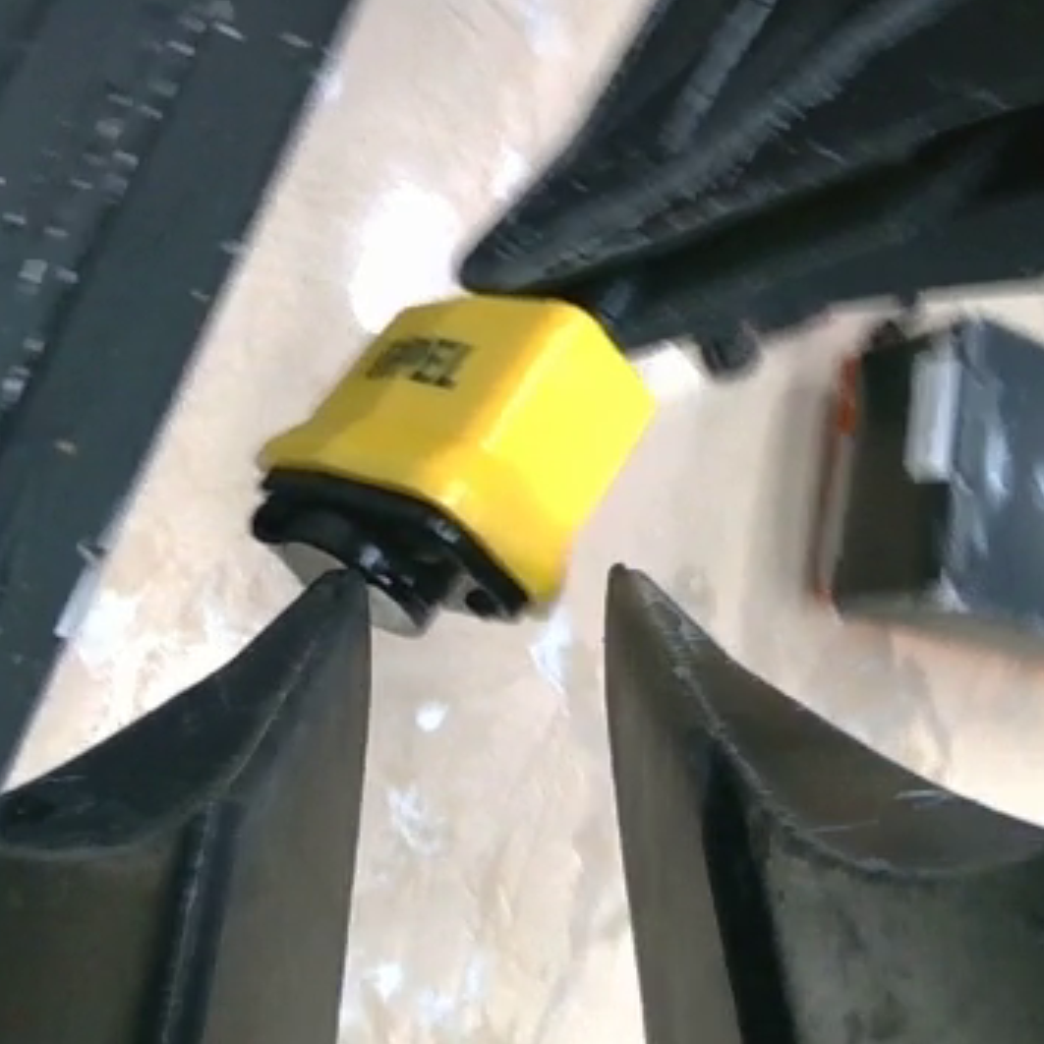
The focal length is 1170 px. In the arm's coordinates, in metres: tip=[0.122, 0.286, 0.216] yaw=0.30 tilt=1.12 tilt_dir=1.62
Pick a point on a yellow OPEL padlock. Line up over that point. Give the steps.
Yellow OPEL padlock: pixel (449, 473)
Spot straight below the gripper: (490, 593)
Error right in the picture ≈ -0.012 m
Error up in the picture ≈ 0.012 m
Picture right, in the arm's axes = (cos(yaw), sin(yaw)) = (cos(0.30), sin(0.30)) = (0.955, 0.296)
Picture up, in the arm's axes = (-sin(yaw), cos(yaw)) = (-0.296, 0.955)
Move = error right × picture right + error up × picture up = -0.012 × (0.955, 0.296) + 0.012 × (-0.296, 0.955) = (-0.015, 0.008) m
Target = tip + move = (0.122, 0.286) + (-0.015, 0.008) = (0.107, 0.294) m
Distance to move = √((-0.015)² + 0.008²) = 0.017 m
Lined up before moving (within 0.02 m)? 0.017 < 0.02, so yes
